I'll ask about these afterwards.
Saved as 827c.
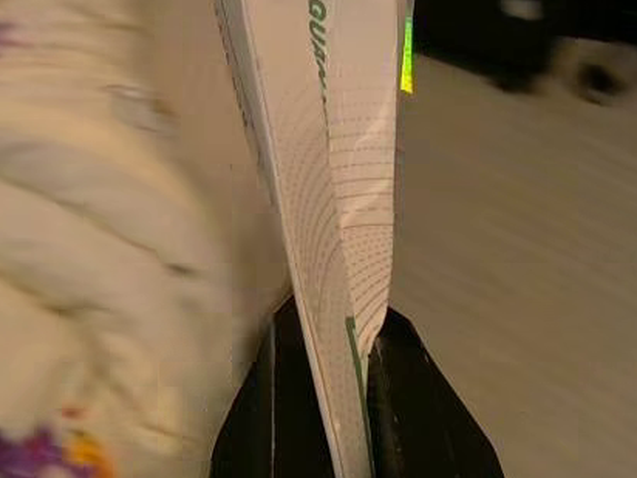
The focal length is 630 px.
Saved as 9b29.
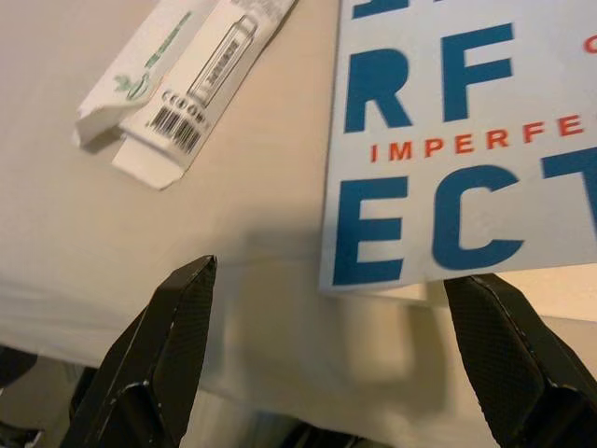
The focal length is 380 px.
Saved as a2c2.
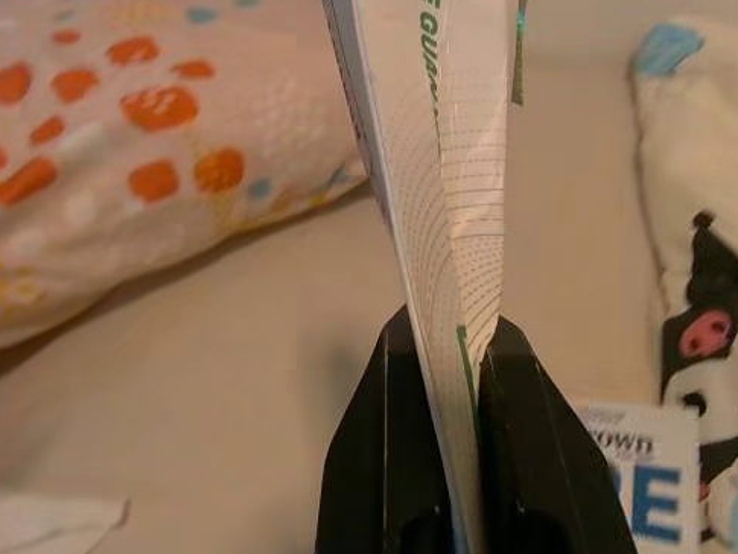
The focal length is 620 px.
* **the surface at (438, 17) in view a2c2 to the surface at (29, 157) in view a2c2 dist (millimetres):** 338
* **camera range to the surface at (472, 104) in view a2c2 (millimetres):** 108
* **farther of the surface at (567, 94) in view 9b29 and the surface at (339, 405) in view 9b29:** surface at (339, 405) in view 9b29
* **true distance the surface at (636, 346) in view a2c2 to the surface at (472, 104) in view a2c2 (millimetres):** 397
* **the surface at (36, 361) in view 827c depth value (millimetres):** 408
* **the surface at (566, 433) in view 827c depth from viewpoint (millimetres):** 874
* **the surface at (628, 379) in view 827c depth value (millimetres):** 923
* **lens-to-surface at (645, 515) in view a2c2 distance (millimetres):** 318
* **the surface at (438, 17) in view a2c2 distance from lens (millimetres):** 109
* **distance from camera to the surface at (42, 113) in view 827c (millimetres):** 456
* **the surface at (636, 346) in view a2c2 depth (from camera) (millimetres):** 452
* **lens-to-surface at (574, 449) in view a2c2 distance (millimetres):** 69
